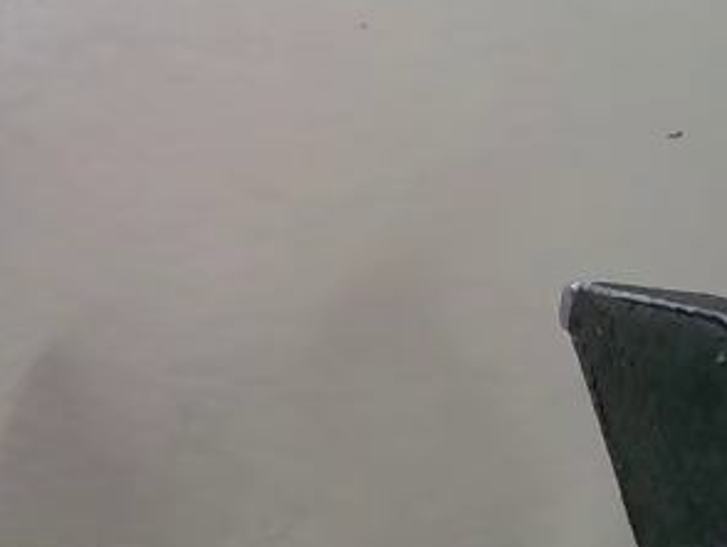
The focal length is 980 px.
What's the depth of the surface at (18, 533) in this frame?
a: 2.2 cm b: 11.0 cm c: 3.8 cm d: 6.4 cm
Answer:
b
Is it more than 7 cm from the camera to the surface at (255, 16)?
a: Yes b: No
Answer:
a
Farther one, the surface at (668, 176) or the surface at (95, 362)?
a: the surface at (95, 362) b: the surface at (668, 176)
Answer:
b
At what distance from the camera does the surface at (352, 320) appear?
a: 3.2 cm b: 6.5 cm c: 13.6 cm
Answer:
c
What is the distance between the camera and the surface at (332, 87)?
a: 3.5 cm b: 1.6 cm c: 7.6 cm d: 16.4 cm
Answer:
d
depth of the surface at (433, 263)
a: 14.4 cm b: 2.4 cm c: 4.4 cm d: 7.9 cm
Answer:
a
